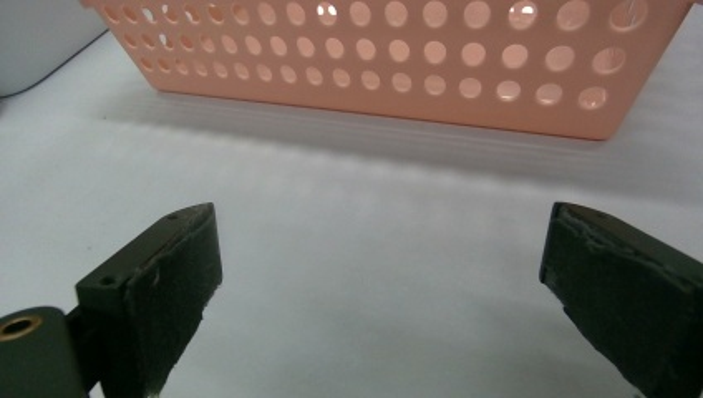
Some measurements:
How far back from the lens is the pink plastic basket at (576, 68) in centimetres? Roughly 12.9 centimetres.
